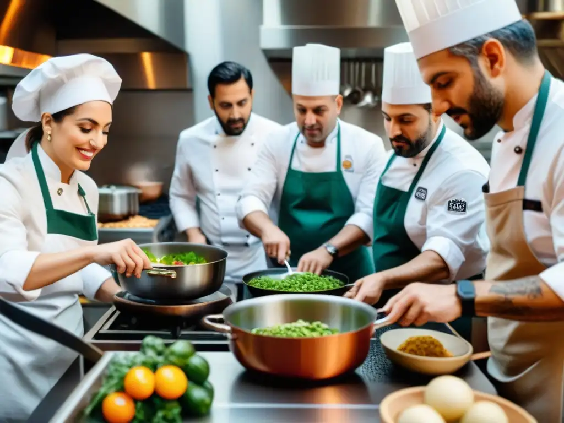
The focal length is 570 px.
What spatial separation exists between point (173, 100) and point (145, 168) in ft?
1.76

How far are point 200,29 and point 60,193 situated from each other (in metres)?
2.66

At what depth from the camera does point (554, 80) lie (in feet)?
4.62

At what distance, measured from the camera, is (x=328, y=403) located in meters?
1.15

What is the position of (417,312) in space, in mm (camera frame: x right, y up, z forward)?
(291, -215, 1216)

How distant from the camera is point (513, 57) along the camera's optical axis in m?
1.31

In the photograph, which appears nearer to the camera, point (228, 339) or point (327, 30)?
point (228, 339)

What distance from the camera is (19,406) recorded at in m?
1.64

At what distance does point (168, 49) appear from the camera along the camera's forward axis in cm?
384

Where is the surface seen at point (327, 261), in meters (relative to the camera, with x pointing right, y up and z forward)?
(0.18, -0.19, 2.19)

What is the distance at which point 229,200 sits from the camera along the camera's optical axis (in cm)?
338

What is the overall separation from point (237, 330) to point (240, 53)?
3.27 meters

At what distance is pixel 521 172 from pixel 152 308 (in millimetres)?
1012

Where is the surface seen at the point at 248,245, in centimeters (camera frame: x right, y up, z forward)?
(-20, -20, 334)

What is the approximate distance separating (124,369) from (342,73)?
10.4 feet

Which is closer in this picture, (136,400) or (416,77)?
(136,400)

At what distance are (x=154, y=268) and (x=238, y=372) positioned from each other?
40 cm

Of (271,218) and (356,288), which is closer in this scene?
(356,288)

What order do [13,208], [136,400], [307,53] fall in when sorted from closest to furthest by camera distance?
[136,400]
[13,208]
[307,53]

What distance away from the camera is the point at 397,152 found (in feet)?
6.88

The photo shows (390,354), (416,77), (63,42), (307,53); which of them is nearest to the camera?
(390,354)

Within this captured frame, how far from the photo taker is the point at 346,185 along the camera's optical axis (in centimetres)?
268

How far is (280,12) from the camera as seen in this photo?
302 cm
